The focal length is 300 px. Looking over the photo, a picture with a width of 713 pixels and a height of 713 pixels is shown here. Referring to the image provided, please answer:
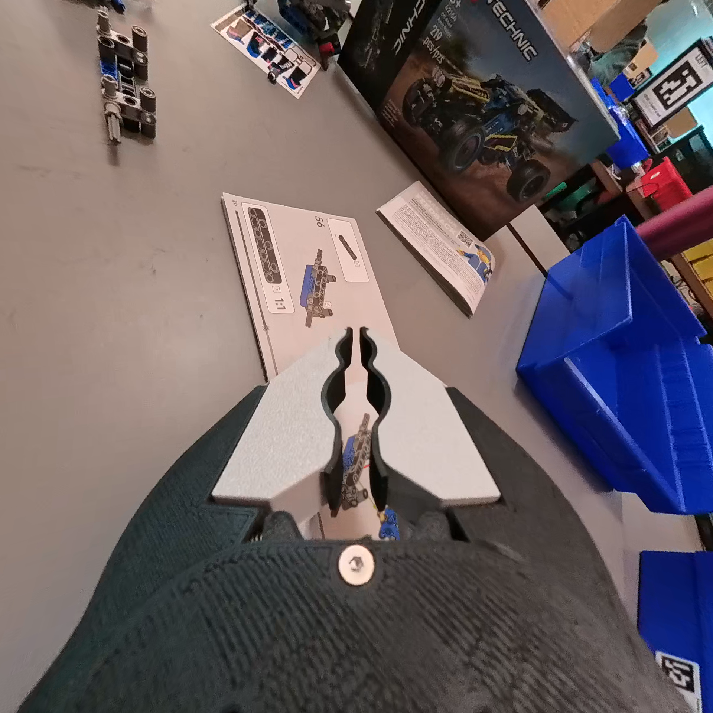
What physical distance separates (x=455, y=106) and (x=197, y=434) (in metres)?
0.37

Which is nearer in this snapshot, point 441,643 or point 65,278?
point 441,643

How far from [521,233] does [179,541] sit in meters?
0.54

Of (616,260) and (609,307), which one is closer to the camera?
(609,307)

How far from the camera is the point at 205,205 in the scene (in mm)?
184

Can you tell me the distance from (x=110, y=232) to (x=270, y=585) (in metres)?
0.18

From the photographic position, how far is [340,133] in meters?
0.29

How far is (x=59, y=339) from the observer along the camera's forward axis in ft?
0.41

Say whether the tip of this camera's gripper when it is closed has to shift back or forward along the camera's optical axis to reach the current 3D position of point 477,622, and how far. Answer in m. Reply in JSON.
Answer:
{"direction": "back", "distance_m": 0.109}

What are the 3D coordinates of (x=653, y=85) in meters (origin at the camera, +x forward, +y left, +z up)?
(1.720, -1.709, 1.560)

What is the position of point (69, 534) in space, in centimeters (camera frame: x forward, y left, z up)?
(10.8, 10.3, -6.4)

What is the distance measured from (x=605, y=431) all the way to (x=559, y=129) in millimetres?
280

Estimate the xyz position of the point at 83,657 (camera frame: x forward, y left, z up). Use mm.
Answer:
(43, 39, -43)

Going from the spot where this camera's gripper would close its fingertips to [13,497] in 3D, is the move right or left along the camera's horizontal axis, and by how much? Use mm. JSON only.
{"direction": "left", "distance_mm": 119}

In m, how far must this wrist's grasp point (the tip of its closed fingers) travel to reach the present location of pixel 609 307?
0.25

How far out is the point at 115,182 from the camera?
6.26 inches

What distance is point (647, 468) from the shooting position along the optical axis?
0.907ft

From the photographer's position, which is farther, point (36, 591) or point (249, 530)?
point (36, 591)

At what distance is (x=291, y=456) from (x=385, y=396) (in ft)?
0.11

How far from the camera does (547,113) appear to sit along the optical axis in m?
0.27

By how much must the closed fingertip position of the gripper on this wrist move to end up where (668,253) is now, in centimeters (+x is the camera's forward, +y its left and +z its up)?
(25.3, -42.4, 12.6)

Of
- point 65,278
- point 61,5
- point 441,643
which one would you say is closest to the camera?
point 441,643

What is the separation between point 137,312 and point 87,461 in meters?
0.07

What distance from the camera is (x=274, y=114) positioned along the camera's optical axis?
0.25m

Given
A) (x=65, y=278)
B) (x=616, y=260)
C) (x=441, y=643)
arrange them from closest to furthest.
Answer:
1. (x=441, y=643)
2. (x=65, y=278)
3. (x=616, y=260)

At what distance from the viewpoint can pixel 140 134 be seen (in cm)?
17.6

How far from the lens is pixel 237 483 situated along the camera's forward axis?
66 millimetres
